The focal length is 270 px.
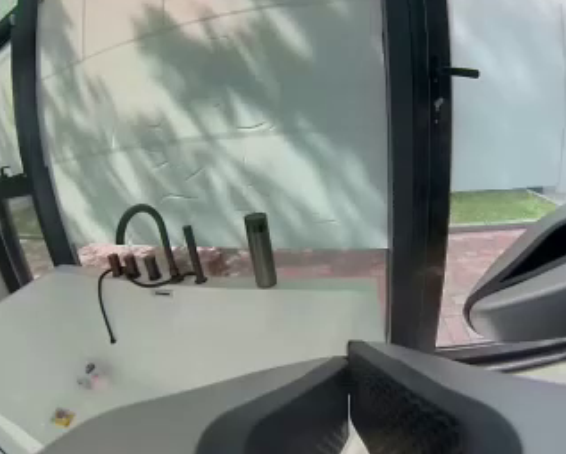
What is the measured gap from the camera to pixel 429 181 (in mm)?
681

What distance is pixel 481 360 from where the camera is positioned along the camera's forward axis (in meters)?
1.03

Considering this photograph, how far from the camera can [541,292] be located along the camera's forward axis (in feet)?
0.23

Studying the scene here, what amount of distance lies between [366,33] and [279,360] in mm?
1034

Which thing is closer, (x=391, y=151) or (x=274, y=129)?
(x=391, y=151)

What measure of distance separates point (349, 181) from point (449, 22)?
1.800 ft

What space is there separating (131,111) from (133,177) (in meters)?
0.25

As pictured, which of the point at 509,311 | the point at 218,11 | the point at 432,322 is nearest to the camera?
the point at 509,311

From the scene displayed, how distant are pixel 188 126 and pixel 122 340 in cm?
88.4

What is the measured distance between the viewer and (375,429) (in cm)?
8.5

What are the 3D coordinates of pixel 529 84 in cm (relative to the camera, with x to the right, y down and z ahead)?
(70.0, -42.4, 52.1)

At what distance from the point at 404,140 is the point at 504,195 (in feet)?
1.26

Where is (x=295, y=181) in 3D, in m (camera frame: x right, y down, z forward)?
(0.038, -0.146, 0.860)

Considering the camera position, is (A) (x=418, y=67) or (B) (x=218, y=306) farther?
(B) (x=218, y=306)

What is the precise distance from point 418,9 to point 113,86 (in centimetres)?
106.4

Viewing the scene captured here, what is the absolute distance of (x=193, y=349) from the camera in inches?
36.56

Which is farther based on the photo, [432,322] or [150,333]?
[150,333]

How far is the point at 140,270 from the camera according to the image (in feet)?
3.26

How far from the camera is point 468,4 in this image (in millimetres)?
497

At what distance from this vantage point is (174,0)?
742 mm

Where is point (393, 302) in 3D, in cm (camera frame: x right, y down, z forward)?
(36.7, 26.4, 84.5)

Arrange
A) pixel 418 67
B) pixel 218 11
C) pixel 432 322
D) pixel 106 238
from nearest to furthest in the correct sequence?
pixel 418 67
pixel 218 11
pixel 432 322
pixel 106 238

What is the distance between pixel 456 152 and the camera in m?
0.66
